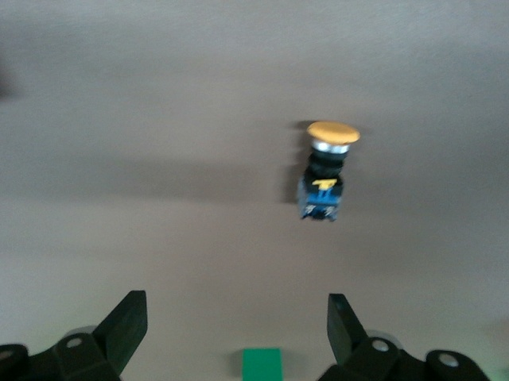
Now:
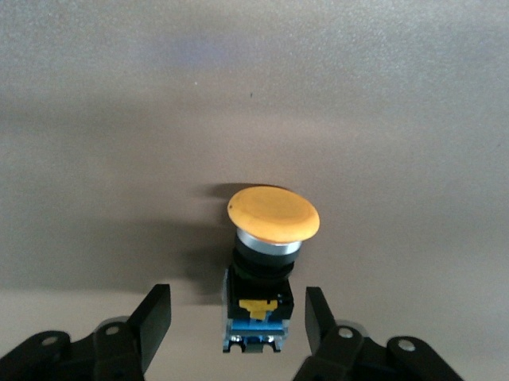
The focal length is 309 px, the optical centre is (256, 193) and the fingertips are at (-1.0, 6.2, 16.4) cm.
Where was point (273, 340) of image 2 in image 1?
[330, 212]
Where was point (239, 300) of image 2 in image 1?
[312, 181]
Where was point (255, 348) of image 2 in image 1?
[321, 216]
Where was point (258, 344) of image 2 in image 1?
[322, 215]
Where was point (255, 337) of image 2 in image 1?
[320, 210]
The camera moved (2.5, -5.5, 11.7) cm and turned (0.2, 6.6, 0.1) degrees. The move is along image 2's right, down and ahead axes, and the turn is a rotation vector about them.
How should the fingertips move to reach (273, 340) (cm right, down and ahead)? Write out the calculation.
In image 1: (330, 212)
Lens distortion: small
Without the rotation = (330, 212) rotated by (-0.2, -6.6, -0.1) degrees = (293, 213)
Disparity in y = 213 - 340 = -127 px
Pixels from centre = 213 - 193 = 20 px
Depth = (focal length * move down - pixels from centre * move ahead) / disparity = (309 * (-5.5) - 20 * 11.7) / (-127) = (-1699.5 - 234) / (-127) = -1933.5 / (-127) = 15.2 cm
Right of the camera = (x - centre x) * depth / focal length = (273 - 256) * 15.2 / 309 = 0.8 cm
Down from the camera = (y - centre y) * depth / focal length = (340 - 193) * 15.2 / 309 = 7.2 cm
From the fingertips = (right, down, depth) - fingertips = (0.8, 7.2, 15.2) - (-1.0, 6.2, 16.4) = (1.8, 1.0, -1.2) cm
Between the fingers? yes
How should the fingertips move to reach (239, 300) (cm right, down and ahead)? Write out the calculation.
In image 1: (312, 181)
Lens distortion: small
Without the rotation = (312, 181) rotated by (-0.2, -6.6, -0.1) degrees = (276, 182)
Disparity in y = 182 - 300 = -118 px
Pixels from centre = 182 - 193 = -11 px
Depth = (focal length * move down - pixels from centre * move ahead) / disparity = (309 * (-5.5) - (-11) * 11.7) / (-118) = (-1699.5 - (-128.7)) / (-118) = -1570.8 / (-118) = 13.3 cm
Right of the camera = (x - centre x) * depth / focal length = (239 - 256) * 13.3 / 309 = -0.7 cm
Down from the camera = (y - centre y) * depth / focal length = (300 - 193) * 13.3 / 309 = 4.6 cm
From the fingertips = (right, down, depth) - fingertips = (-0.7, 4.6, 13.3) - (-1.0, 6.2, 16.4) = (0.3, -1.6, -3.1) cm
Between the fingers? no
